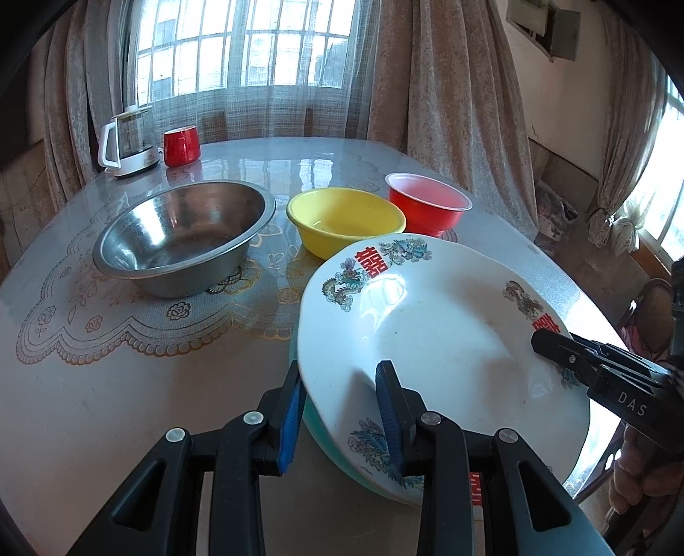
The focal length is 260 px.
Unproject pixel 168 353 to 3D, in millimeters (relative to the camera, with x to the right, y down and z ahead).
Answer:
(-122, 39, 156)

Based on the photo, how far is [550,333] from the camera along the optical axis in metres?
0.140

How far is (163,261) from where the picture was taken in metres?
0.224

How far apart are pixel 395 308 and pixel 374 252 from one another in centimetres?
4.1

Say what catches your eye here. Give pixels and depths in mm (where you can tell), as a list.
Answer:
- white plate (436,338): 170 mm
- window (252,47)

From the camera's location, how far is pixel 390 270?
18.3cm

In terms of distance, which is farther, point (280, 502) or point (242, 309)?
point (242, 309)

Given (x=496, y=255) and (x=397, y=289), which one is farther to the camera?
(x=496, y=255)

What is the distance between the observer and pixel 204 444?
67 mm

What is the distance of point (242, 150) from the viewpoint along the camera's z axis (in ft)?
1.835

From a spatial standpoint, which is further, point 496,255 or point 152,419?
point 496,255

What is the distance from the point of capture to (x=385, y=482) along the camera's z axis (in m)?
0.076

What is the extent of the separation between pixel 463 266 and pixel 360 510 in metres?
0.189

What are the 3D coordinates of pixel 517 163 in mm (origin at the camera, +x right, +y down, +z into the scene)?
(907, -688, 977)

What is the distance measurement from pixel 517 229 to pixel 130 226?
1.523 metres

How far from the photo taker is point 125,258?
0.182m

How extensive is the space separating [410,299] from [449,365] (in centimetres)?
5.5

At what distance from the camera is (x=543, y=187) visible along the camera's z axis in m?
1.430
